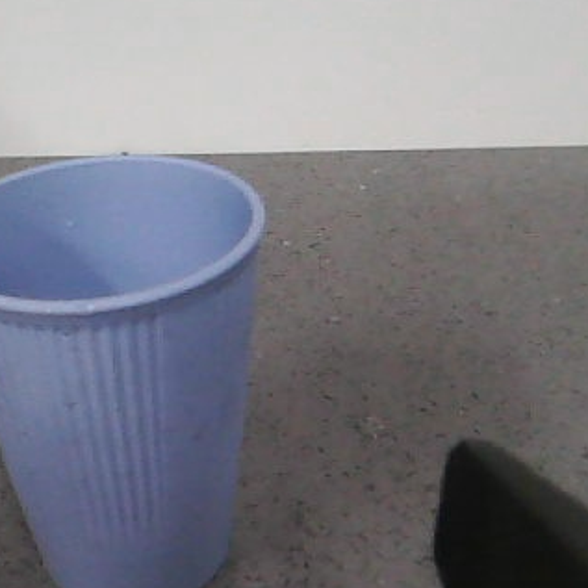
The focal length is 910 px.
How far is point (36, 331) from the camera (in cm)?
19.1
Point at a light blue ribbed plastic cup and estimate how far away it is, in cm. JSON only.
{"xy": [93, 275], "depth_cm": 26.6}
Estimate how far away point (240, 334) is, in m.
0.215
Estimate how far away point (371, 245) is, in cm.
42.2
